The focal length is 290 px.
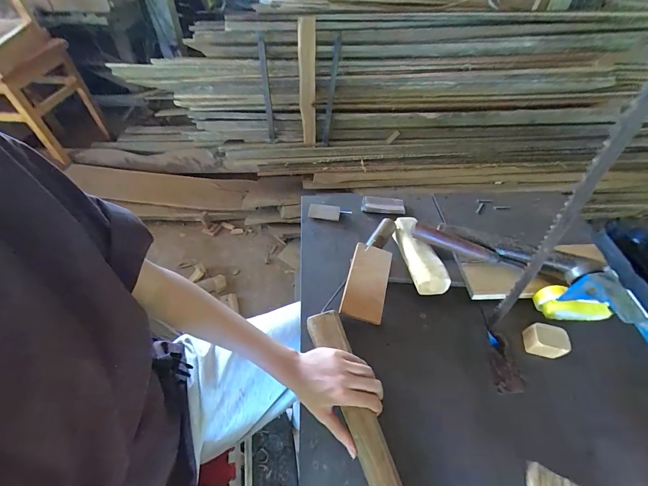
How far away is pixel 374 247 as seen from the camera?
0.533 meters

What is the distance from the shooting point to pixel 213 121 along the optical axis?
5.091 ft

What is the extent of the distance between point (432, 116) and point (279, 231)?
0.946m

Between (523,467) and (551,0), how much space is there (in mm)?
2736

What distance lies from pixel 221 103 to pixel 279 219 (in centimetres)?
66.4

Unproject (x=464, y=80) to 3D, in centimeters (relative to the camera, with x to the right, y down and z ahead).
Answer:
(66.7, -77.3, 139.7)

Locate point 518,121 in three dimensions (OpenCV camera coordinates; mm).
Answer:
(939, -589, 1421)

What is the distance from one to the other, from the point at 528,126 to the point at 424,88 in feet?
1.799

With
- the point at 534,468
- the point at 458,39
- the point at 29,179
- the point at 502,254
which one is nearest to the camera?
the point at 29,179

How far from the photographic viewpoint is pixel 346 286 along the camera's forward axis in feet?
1.658

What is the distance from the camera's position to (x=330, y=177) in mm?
1488

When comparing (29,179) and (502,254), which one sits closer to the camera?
(29,179)

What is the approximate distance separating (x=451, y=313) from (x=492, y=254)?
13.2 cm

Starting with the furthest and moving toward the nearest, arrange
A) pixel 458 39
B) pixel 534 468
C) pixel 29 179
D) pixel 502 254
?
1. pixel 458 39
2. pixel 502 254
3. pixel 534 468
4. pixel 29 179

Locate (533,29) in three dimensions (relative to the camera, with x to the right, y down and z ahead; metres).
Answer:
(0.939, -0.960, 1.322)

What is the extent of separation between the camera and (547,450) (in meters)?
0.396

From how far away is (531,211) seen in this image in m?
0.664

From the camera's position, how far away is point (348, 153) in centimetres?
149.1

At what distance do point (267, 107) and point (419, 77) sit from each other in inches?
29.54

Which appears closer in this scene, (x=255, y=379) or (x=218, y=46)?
(x=255, y=379)

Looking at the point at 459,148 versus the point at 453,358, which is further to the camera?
the point at 459,148

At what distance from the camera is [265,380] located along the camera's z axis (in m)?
0.486

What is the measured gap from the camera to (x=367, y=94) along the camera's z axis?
145.5cm
